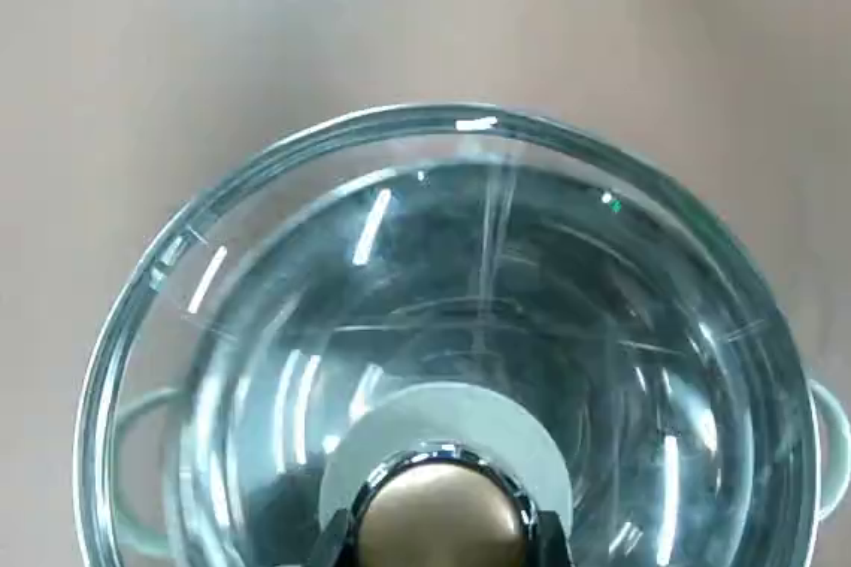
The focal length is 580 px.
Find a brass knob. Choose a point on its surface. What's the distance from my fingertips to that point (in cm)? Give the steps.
Where the fingertips would meet: pixel (449, 539), depth: about 15.6 cm
Brass knob: pixel (442, 533), depth: about 13.5 cm
Forward = object depth - fingertip depth = 13.5 - 15.6 = -2.1 cm
Right of the fingertips: about -0.1 cm
Down from the fingertips: about -0.8 cm
Distance = sqrt(forward^2 + right^2 + down^2) = sqrt((-2.1)^2 + (-0.1)^2 + (-0.8)^2) = 2.2 cm
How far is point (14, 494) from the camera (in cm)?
34.9
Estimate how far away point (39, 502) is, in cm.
34.9
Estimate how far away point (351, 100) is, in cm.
35.6
